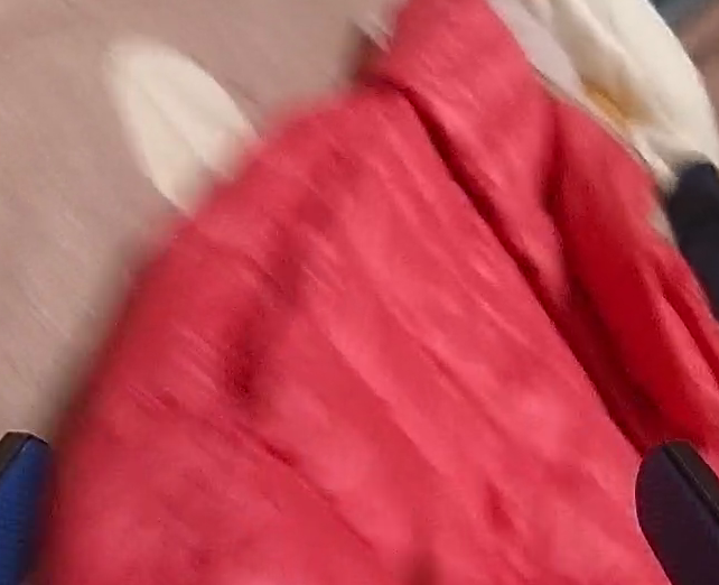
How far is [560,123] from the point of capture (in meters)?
0.34

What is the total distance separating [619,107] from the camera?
80.2 cm

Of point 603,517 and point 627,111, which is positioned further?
point 627,111

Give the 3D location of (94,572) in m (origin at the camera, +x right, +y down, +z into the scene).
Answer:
(-0.036, 0.039, 0.084)

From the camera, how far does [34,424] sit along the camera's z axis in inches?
3.93

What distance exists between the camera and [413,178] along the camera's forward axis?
0.22 metres

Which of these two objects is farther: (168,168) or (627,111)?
(627,111)

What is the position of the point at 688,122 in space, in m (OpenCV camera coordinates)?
(0.433, -0.217, 0.817)

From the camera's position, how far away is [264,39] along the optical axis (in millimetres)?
260

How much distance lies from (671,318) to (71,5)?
257 mm

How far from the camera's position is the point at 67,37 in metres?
0.15

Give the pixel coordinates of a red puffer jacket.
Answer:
(390, 408)

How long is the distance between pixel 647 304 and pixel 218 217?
19.9cm

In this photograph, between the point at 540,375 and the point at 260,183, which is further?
the point at 540,375

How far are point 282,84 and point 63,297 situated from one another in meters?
0.16

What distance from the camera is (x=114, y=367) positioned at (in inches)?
4.34

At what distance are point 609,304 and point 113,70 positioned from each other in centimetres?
21.8

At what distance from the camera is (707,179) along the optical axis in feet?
2.33
